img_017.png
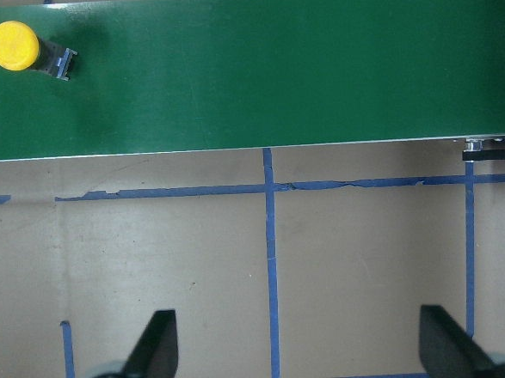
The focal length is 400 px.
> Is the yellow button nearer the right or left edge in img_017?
Left
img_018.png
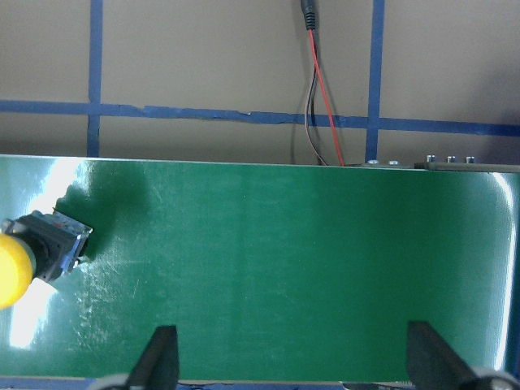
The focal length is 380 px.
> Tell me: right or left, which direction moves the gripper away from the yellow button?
Right
